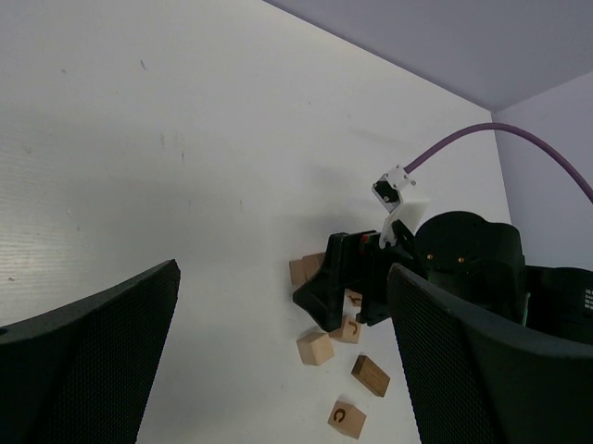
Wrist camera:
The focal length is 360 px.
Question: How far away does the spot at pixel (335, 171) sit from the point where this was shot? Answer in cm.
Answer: 55.0

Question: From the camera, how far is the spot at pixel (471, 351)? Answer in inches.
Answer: 3.0

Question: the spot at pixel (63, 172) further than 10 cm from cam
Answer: yes

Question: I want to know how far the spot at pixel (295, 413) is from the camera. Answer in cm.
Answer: 43.1

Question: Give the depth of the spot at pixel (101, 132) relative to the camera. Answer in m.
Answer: 0.364

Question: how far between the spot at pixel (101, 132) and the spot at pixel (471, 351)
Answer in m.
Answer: 0.389

